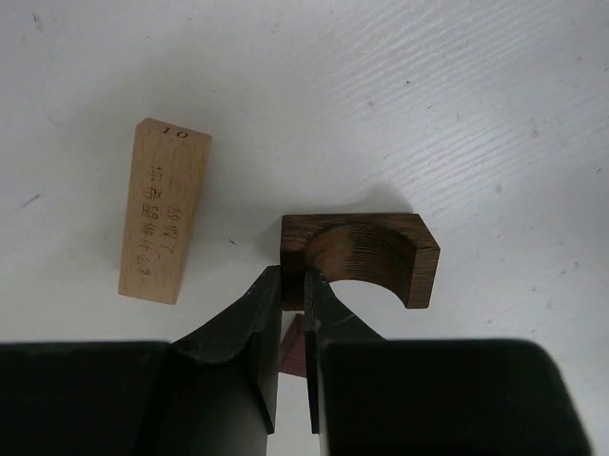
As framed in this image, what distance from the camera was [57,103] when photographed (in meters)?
0.131

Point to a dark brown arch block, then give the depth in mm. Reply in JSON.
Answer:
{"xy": [366, 259], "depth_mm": 160}

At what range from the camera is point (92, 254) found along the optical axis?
0.162m

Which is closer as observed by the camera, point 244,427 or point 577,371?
point 244,427

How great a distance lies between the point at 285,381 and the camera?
4.61 inches

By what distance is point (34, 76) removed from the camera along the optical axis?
12.6 centimetres

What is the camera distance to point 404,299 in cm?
15.3

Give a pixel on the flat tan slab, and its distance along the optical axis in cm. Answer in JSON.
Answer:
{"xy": [164, 223], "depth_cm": 14.3}

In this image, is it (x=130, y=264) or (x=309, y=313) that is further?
(x=130, y=264)

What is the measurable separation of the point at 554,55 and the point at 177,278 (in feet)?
0.557

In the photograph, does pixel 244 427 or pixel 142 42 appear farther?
pixel 142 42

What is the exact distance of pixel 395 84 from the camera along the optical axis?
5.39 inches

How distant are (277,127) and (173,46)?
0.044 metres

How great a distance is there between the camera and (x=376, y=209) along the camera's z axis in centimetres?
16.3

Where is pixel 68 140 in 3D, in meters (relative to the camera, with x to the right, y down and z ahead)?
(-0.089, -0.035, 0.137)

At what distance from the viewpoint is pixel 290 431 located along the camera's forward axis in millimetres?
239

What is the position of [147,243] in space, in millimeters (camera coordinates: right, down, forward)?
(-63, 4, 147)

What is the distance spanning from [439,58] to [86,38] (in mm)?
121

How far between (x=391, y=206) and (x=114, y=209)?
0.117m
